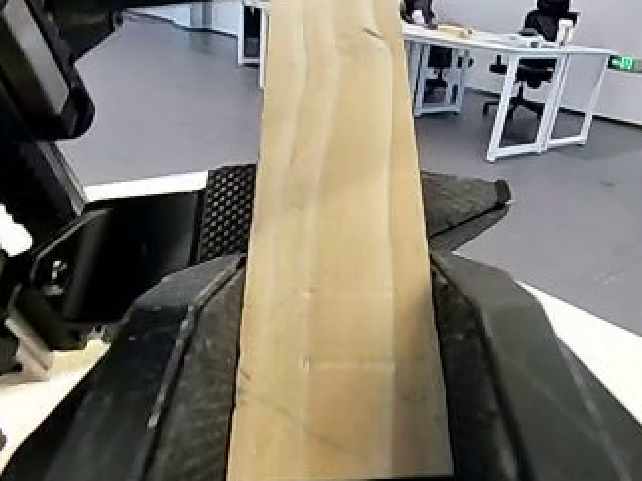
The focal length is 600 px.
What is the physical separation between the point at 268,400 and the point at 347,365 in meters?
0.012

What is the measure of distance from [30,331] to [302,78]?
67 millimetres

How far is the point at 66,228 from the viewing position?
0.126 metres

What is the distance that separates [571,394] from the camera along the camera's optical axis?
0.204 ft

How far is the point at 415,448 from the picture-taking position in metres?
0.081

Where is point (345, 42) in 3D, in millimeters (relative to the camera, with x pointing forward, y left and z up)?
(123, -5, 41)

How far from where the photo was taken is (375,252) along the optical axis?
3.83 inches

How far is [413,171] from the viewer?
0.347ft

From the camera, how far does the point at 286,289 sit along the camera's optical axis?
0.311 feet

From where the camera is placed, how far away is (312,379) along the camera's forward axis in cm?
8.7

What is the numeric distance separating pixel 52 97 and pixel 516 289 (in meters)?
0.088

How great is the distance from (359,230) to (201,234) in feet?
0.151

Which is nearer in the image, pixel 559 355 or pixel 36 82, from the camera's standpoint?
pixel 559 355

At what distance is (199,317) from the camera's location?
0.251 feet

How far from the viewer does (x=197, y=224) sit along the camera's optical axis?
134 mm

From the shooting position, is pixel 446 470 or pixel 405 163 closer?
pixel 446 470

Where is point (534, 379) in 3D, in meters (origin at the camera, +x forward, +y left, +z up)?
(0.064, -0.023, -0.015)

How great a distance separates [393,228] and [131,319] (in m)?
0.044

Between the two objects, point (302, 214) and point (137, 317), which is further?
point (302, 214)

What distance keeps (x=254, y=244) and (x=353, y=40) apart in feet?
0.168

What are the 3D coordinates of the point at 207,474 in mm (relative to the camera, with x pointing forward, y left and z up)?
(72, 13, -28)
